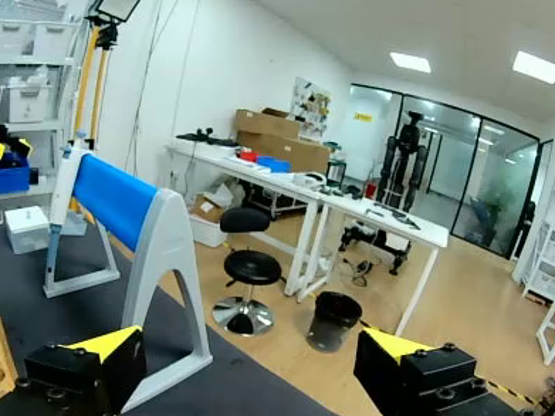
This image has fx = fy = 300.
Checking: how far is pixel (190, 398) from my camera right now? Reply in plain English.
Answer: Pixel (190, 398) has a depth from the camera of 0.32 meters.
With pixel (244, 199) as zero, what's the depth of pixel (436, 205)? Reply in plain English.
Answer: Subtracting the depth of pixel (244, 199) from that of pixel (436, 205) gives 1.59 meters.
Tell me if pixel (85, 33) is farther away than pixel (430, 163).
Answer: Nope.
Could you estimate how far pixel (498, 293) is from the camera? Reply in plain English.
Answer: Pixel (498, 293) is at a depth of 2.74 meters.
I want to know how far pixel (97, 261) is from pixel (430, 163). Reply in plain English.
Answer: Measured in 3D, the distance from pixel (97, 261) to pixel (430, 163) is 5.66 meters.
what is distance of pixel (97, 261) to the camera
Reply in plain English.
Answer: The distance between the lens and pixel (97, 261) is 0.57 meters.
